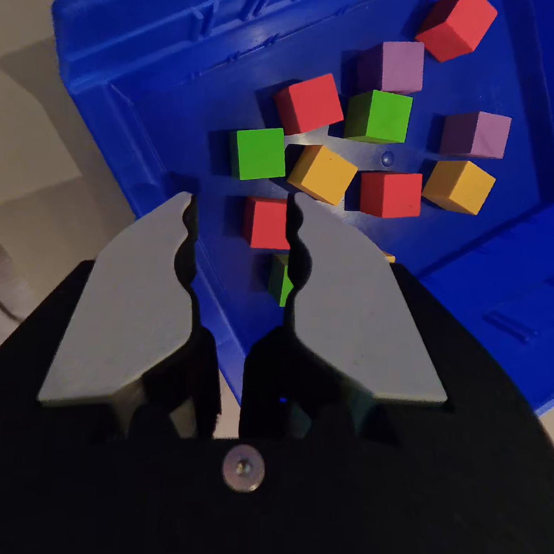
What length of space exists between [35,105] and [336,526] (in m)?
0.204

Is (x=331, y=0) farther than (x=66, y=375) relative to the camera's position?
Yes

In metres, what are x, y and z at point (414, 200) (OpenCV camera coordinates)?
(0.079, -0.047, 0.214)

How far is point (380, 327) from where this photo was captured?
0.267 feet

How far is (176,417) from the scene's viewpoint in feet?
0.651

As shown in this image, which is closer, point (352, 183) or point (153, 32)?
point (153, 32)

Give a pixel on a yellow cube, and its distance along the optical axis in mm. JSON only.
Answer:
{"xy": [322, 173], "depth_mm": 192}

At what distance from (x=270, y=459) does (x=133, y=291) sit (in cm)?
4.8

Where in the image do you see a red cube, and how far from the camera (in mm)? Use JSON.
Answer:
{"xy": [456, 21], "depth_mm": 187}

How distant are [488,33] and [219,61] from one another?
0.179 meters

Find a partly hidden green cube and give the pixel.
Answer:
(280, 280)

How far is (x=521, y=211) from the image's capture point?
10.96 inches

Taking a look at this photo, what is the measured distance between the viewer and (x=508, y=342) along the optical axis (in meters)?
0.209

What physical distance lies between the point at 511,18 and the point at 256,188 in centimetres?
20.1

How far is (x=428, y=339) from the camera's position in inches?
3.15

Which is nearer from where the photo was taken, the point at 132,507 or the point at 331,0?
the point at 132,507

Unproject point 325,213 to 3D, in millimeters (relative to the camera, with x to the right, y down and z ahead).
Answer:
(15, -21, 115)

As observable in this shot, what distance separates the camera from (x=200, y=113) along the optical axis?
0.600 ft

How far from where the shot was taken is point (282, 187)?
213 millimetres

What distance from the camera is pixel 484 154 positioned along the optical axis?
220mm
